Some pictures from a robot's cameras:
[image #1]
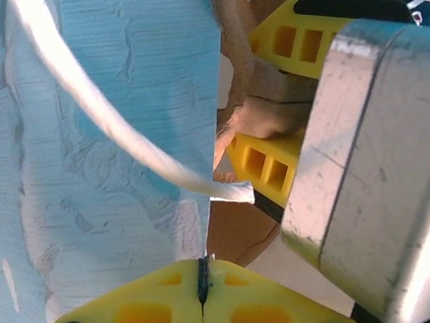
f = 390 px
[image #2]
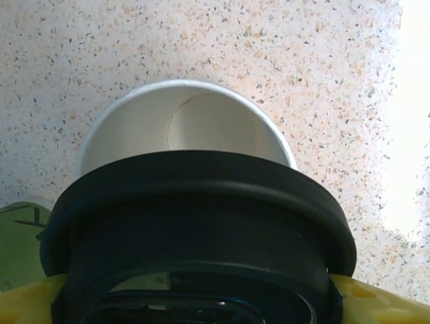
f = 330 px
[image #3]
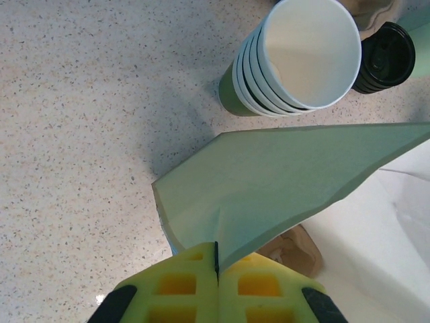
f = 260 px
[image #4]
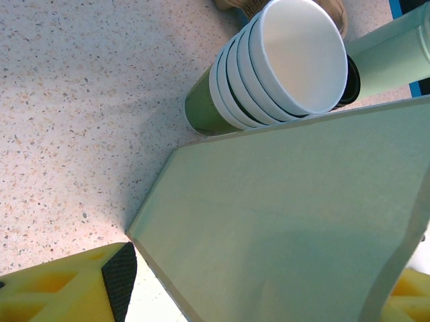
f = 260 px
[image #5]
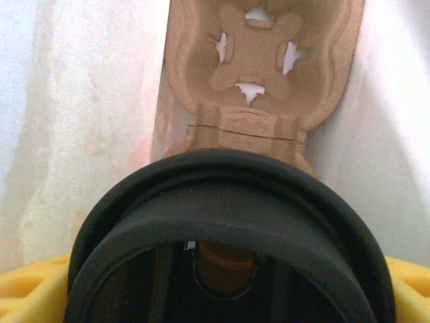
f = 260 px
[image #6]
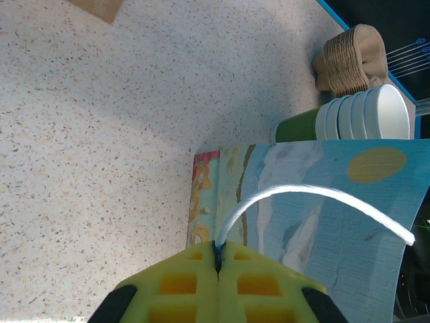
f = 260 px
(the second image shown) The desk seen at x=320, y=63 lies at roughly 8.2 inches from the camera.
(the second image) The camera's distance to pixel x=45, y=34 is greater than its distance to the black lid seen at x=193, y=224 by 6.0 inches.
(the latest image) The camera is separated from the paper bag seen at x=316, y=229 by 6.6 inches.
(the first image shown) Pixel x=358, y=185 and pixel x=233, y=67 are 2.8 inches apart.
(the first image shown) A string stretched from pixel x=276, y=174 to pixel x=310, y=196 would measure 3.3 inches.
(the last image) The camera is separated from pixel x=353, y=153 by 6.4 inches.
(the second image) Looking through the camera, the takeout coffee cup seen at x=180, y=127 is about 9.0 inches away.
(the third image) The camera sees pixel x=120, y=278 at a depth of 13.3 inches.
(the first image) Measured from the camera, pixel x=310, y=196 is 2.5 inches away.
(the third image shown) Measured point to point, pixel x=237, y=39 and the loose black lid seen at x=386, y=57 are 8.7 inches apart.
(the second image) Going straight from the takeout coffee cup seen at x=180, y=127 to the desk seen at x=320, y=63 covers 3.9 inches.
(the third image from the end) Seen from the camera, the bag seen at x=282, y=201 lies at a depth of 4.1 inches.
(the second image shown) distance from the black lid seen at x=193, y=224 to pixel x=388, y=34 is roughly 7.5 inches
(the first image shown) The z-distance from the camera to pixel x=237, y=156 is 6.0 inches.
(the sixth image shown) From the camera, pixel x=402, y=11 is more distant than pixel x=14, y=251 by 13.0 inches.
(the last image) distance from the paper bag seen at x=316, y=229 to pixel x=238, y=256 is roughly 4.2 inches
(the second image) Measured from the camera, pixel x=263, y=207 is 3.0 inches away.
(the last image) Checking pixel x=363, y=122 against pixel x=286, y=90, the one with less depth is pixel x=363, y=122.
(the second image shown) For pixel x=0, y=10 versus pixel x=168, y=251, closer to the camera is pixel x=168, y=251.
